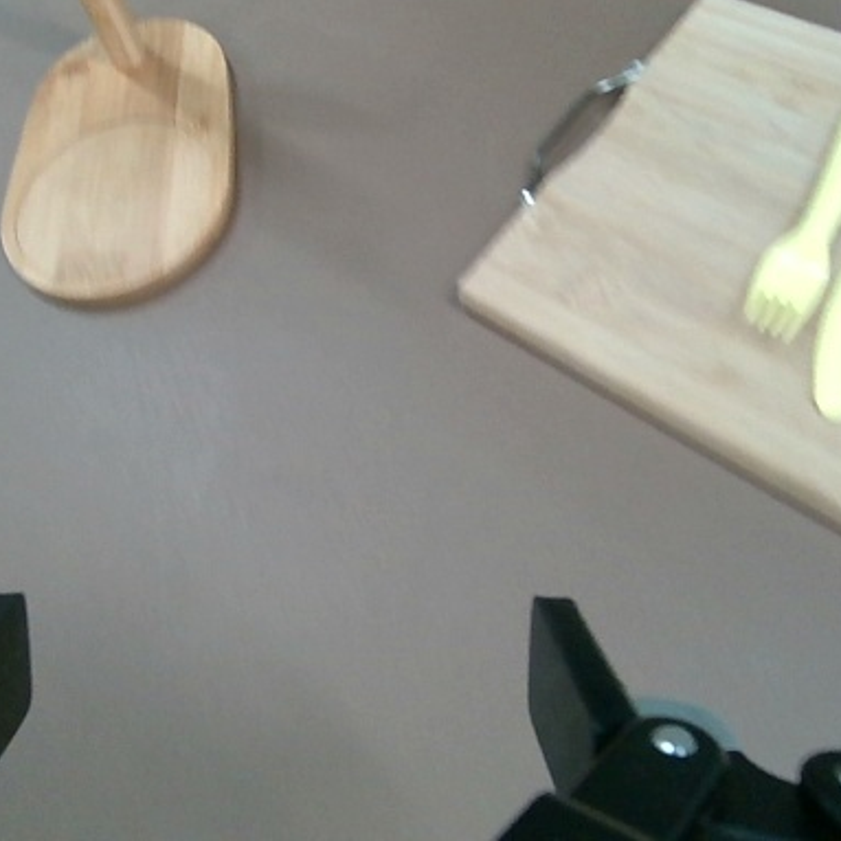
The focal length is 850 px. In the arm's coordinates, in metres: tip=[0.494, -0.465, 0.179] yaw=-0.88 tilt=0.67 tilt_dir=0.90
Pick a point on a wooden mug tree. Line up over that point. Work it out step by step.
Wooden mug tree: pixel (117, 205)
Spot straight below the gripper: (395, 750)
Error right in the picture ≈ -0.140 m
Error up in the picture ≈ 0.282 m
Picture right, in the arm's axes = (cos(yaw), sin(yaw)) = (cos(-0.88), sin(-0.88)) = (0.637, -0.771)
Picture up, in the arm's axes = (-sin(yaw), cos(yaw)) = (0.771, 0.637)
Move = error right · picture right + error up · picture up = -0.140 · (0.637, -0.771) + 0.282 · (0.771, 0.637) = (0.128, 0.288) m
New position = tip + move = (0.494, -0.465) + (0.128, 0.288) = (0.622, -0.177) m
Length of the move = √(0.128² + 0.288²) = 0.315 m
Lined up already (within 0.02 m)? 0.315 ≥ 0.02, so no
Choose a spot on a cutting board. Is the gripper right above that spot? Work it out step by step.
Cutting board: pixel (620, 275)
Spot straight below the gripper: (395, 750)
Error right in the picture ≈ 0.118 m
Error up in the picture ≈ 0.189 m
Picture right, in the arm's axes = (cos(yaw), sin(yaw)) = (cos(-0.88), sin(-0.88)) = (0.637, -0.771)
Picture up, in the arm's axes = (-sin(yaw), cos(yaw)) = (0.771, 0.637)
Move = error right · picture right + error up · picture up = 0.118 · (0.637, -0.771) + 0.189 · (0.771, 0.637) = (0.221, 0.029) m
New position = tip + move = (0.494, -0.465) + (0.221, 0.029) = (0.715, -0.436) m
Length of the move = √(0.221² + 0.029²) = 0.223 m
Lined up (within 0.02 m)? 0.223 ≥ 0.02, so no
